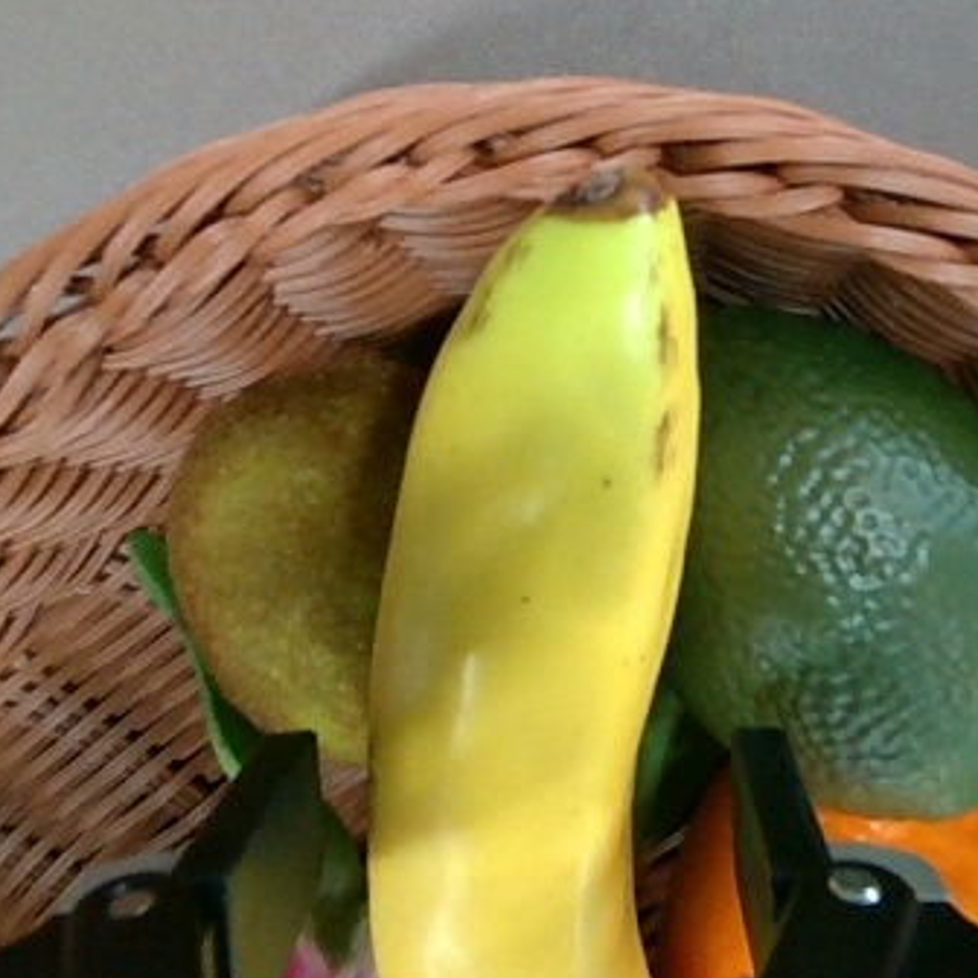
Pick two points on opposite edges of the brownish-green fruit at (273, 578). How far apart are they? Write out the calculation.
Actual size ≈ 5.4 cm
Opposite edges: (251, 720), (307, 369)
Size in pixels = sqrt((307 - 251)^2 + (720 - 369)^2) = 355 px
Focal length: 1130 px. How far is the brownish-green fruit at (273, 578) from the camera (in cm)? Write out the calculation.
Distance = focal length * actual size / size in pixels = 1130 * 5.4 / 355 = 17.2 cm
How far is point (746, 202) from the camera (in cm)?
14.3
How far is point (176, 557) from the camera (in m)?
0.168
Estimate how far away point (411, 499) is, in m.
0.135
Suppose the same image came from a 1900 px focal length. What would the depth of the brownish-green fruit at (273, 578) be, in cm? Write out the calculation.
Distance = focal length * actual size / size in pixels = 1900 * 5.4 / 355 = 28.9 cm
